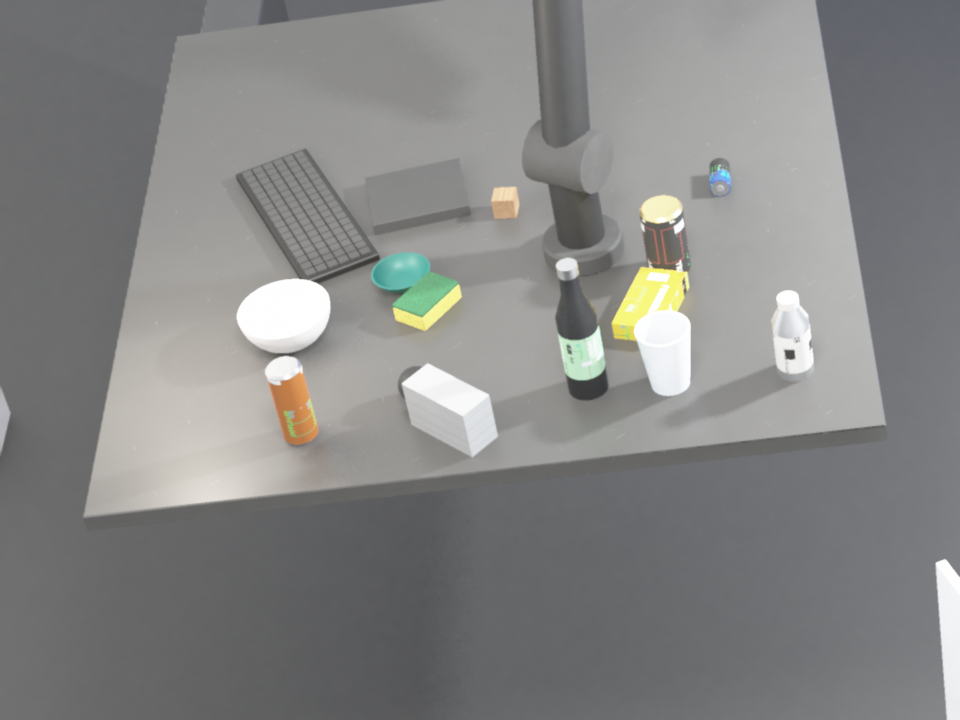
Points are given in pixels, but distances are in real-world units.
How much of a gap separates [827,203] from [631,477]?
1.024m

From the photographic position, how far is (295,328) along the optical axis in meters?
3.984

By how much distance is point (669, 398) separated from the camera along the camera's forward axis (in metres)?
3.715

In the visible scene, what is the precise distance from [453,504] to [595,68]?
0.959 m

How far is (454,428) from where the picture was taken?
3.676 meters

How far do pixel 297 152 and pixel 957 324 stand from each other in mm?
1487

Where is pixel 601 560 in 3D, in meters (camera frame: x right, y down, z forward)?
(0.225, 0.372, 4.723)

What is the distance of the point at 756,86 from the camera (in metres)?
4.295

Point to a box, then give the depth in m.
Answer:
(649, 298), 3.854 m

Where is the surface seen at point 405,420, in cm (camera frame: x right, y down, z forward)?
(-11.1, 9.0, 377.5)

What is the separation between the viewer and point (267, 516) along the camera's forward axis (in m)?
4.971

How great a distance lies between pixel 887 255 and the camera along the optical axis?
17.314ft

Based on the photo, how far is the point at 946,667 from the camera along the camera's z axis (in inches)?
138.69

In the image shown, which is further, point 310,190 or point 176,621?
point 176,621

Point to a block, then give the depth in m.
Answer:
(450, 410), 3.654 m

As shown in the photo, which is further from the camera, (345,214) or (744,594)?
(744,594)

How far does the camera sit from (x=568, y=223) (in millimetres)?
3940

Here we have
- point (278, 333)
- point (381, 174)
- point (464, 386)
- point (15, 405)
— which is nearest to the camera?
point (464, 386)

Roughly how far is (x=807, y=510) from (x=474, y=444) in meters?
1.232
